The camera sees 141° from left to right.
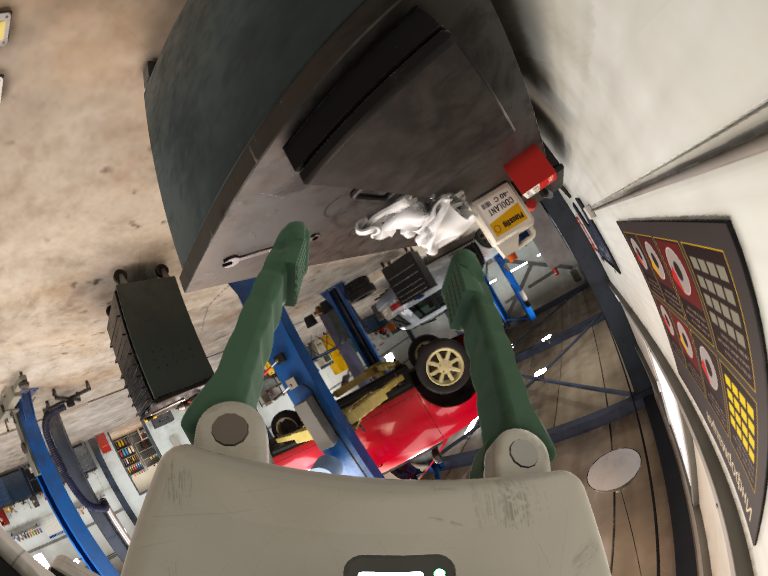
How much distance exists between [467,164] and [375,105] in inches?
13.30

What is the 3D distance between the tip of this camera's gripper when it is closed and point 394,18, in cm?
27.2

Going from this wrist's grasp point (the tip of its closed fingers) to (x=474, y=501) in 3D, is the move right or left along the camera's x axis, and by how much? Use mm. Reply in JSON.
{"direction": "right", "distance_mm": 21}

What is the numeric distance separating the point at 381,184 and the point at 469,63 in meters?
0.233

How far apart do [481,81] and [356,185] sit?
0.725 ft

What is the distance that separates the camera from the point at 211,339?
4166mm

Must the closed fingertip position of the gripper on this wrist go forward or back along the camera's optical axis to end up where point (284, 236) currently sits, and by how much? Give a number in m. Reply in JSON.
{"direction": "back", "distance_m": 0.024}

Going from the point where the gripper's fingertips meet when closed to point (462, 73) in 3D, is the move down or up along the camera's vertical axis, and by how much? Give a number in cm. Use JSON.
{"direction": "up", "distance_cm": 22.1}

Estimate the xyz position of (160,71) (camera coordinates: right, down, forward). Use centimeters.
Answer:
(-59.7, -57.9, 54.2)

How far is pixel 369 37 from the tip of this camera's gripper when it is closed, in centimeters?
26.0

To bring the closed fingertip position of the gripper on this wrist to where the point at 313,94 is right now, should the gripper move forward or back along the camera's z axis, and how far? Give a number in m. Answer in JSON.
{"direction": "forward", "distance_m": 0.125}

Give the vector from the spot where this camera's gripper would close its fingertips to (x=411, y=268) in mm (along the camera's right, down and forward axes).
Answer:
(487, -328, 5316)

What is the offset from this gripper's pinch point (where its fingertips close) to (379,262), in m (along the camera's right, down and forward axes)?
(-0.079, -0.451, 5.536)

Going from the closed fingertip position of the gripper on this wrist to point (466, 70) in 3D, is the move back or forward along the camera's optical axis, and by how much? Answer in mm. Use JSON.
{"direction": "forward", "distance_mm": 102}

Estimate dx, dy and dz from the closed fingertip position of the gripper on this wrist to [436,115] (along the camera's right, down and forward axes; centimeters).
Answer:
(6.8, -20.0, 17.0)

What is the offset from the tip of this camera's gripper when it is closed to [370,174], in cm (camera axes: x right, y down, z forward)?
(-1.6, -14.2, 23.8)

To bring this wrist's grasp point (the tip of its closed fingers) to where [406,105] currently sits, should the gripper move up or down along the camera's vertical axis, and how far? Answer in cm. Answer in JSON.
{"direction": "up", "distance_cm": 18.3}

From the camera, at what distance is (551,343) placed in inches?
379.72

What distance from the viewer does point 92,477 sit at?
5010 millimetres

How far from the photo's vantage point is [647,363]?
3.038 metres
